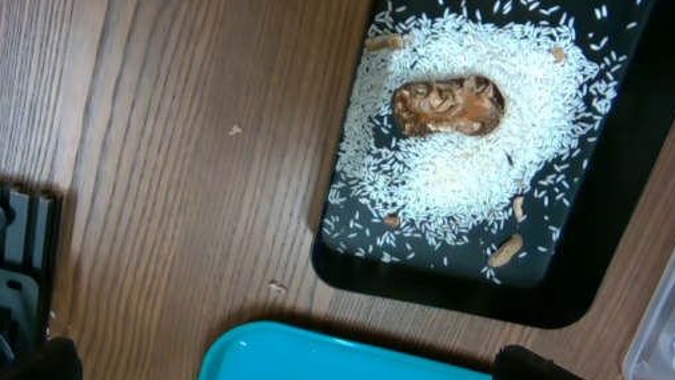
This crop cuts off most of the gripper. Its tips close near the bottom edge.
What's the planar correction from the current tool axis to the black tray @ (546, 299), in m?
Right: 0.184 m; down: 0.120 m
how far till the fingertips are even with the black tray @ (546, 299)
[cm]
17.7 cm
